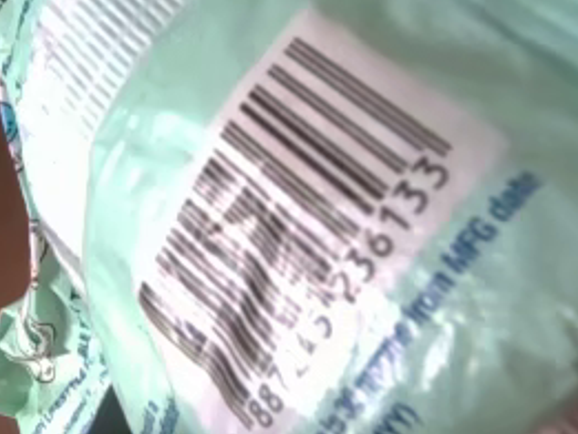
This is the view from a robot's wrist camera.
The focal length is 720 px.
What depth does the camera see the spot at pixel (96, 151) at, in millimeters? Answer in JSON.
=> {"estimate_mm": 80}
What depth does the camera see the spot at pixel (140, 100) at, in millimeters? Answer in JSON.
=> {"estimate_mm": 78}
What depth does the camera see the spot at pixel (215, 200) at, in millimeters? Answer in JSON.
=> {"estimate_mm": 71}
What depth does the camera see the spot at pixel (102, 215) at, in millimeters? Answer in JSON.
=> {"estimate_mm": 78}
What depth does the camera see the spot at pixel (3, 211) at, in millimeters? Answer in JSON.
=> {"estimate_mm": 261}
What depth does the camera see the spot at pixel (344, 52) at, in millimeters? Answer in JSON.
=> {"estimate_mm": 71}
